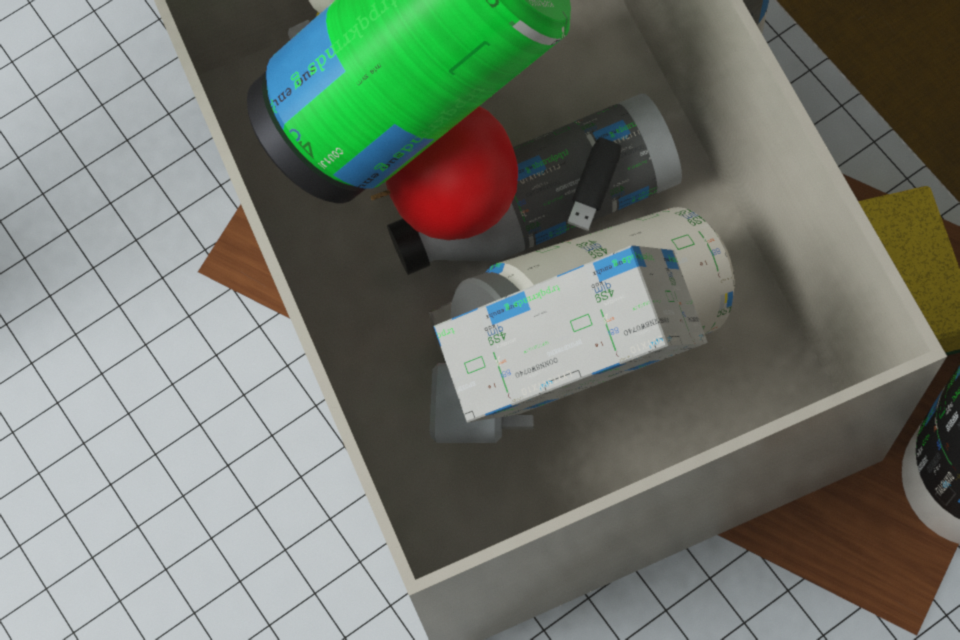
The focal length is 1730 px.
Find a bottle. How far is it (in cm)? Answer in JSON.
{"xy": [558, 182], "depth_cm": 93.1}
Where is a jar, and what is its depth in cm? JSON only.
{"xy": [389, 83], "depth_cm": 78.9}
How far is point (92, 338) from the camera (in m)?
0.974
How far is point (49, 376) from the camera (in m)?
0.968
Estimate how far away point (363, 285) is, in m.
0.973
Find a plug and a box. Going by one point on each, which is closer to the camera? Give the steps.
Plug: at (594, 182), depth ≈ 92.2 cm
Box: at (570, 333), depth ≈ 74.2 cm
Compare the depths: 74.2 < 92.2
Answer: box
